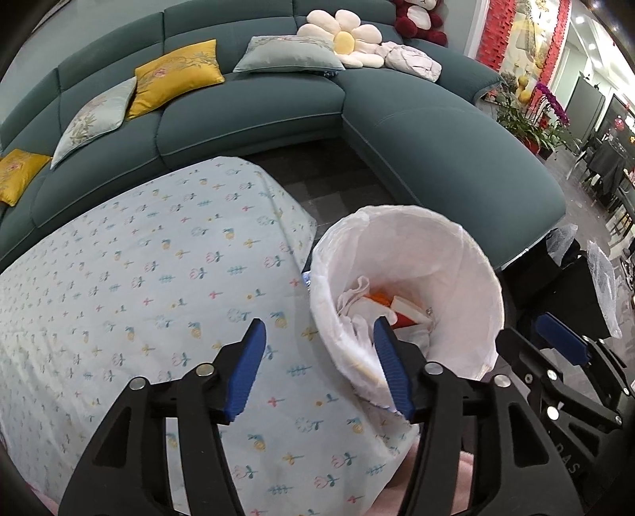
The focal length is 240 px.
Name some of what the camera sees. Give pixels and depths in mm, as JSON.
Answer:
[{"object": "teal sectional sofa", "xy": [437, 131], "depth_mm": 573}, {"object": "light floral cloth", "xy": [139, 286], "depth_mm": 258}, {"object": "trash bin", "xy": [468, 254], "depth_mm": 297}]

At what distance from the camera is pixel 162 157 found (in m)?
0.649

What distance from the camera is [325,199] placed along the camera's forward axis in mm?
962

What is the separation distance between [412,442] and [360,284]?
27.6 centimetres

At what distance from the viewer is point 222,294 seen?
0.860ft

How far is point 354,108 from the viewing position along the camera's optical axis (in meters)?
0.735

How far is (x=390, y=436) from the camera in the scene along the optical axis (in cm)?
23.6

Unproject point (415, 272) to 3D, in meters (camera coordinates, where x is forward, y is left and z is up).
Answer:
(0.390, -0.164, -0.025)

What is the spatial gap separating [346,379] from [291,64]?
0.994 metres

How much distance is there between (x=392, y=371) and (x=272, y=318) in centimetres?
18.3

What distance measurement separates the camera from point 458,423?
0.047 meters

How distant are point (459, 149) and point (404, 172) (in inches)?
6.94

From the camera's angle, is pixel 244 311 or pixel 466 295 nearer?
pixel 244 311

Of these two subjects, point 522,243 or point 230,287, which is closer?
point 230,287

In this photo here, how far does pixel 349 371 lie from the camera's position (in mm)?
201

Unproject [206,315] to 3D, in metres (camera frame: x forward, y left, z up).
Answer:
(0.247, 0.125, -0.064)

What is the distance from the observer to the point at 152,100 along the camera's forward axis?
0.634 m

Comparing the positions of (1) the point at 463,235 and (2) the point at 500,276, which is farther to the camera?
(2) the point at 500,276
